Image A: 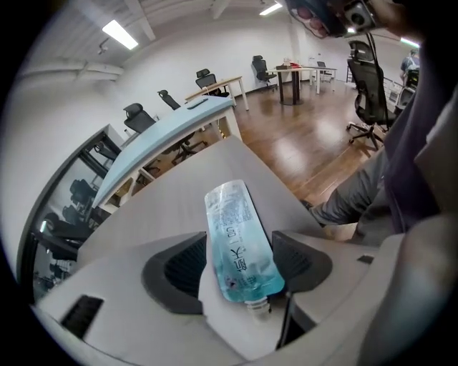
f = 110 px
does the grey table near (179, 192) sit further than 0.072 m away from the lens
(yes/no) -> yes
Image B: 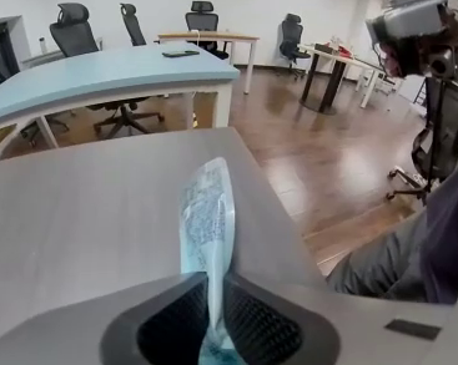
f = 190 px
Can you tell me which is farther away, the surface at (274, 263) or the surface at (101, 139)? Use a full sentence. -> Of the surface at (274, 263) and the surface at (101, 139), the camera is farther from the surface at (101, 139).
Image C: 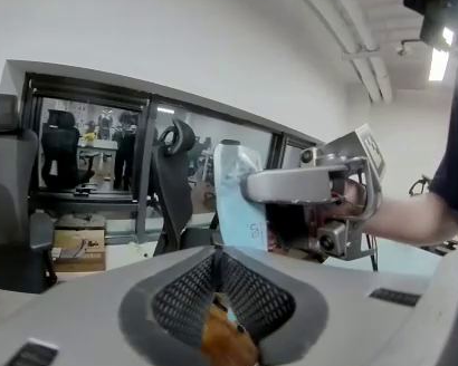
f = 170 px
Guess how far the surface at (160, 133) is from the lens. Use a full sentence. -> The surface at (160, 133) appears at a camera distance of 1.2 m.
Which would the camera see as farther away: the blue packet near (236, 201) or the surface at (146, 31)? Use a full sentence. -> Given the blue packet near (236, 201) and the surface at (146, 31), the farther one from the lens is the surface at (146, 31).
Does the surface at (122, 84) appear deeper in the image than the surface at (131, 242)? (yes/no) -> no
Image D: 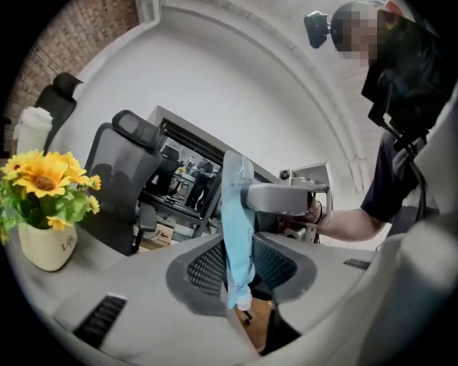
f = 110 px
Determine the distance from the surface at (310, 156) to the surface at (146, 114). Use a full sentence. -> The surface at (310, 156) and the surface at (146, 114) sit about 2.3 m from each other.
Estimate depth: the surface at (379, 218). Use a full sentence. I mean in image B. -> The estimated depth of the surface at (379, 218) from the camera is 1.2 m.
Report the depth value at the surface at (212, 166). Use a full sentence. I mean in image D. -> The surface at (212, 166) lies at roughly 1.3 m from the camera.
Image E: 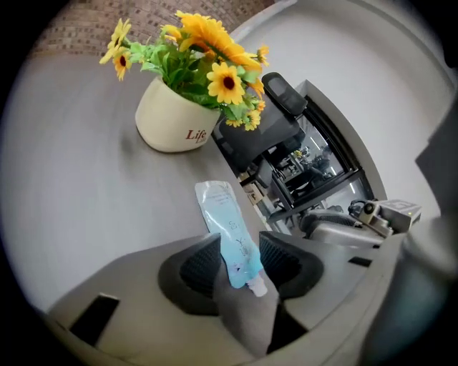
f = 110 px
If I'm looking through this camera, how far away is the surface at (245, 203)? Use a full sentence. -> The surface at (245, 203) has a depth from the camera of 0.2 m.
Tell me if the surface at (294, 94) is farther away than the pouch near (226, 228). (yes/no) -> yes
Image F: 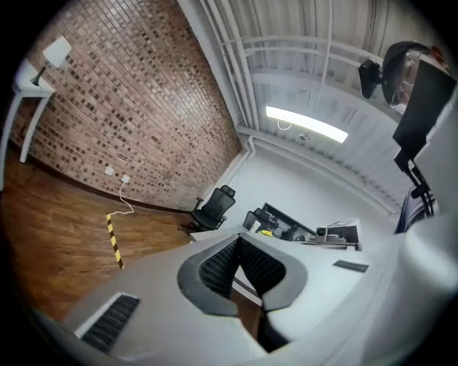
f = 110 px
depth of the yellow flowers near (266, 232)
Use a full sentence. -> Along the camera's viewing axis, the yellow flowers near (266, 232) are 1.3 m out.
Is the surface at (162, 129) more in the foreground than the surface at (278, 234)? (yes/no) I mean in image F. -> yes
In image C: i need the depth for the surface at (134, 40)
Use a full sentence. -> The camera sees the surface at (134, 40) at a depth of 0.7 m.
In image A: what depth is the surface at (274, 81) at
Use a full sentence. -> The z-distance from the camera to the surface at (274, 81) is 3.0 m.
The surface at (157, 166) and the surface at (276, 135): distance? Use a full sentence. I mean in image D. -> The surface at (276, 135) lies at a distance from the surface at (157, 166) of about 1.3 m.
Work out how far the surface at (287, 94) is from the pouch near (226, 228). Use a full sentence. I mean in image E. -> The distance separating the surface at (287, 94) and the pouch near (226, 228) is roughly 0.8 m.
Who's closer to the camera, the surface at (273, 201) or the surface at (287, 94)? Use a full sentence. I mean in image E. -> Of the surface at (287, 94) and the surface at (273, 201), the one nearer the lens is the surface at (287, 94).
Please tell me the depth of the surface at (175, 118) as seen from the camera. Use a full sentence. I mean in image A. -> The distance between the camera and the surface at (175, 118) comes out to 0.6 m.
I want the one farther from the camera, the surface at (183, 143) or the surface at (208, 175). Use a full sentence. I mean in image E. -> Comparing the surface at (208, 175) and the surface at (183, 143), the more distant object is the surface at (208, 175).
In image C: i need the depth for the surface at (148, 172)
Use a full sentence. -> The range from the camera to the surface at (148, 172) is 1.2 m.
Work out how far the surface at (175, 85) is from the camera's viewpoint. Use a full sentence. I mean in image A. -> The distance between the lens and the surface at (175, 85) is 2.1 m.
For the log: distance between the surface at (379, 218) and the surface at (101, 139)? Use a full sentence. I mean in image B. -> Taking depth into account, the surface at (379, 218) and the surface at (101, 139) are 2.3 m apart.
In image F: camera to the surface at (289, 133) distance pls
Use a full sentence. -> The distance from the camera to the surface at (289, 133) is 2.3 m.
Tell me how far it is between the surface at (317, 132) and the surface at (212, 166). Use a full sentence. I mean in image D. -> The distance of the surface at (317, 132) from the surface at (212, 166) is about 2.0 m.
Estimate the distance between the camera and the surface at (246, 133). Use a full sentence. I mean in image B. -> The surface at (246, 133) has a depth from the camera of 1.7 m.
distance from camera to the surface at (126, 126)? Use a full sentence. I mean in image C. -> The surface at (126, 126) has a depth from the camera of 1.1 m.
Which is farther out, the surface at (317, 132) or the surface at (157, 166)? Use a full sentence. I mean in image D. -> Comparing the surface at (157, 166) and the surface at (317, 132), the more distant object is the surface at (317, 132).
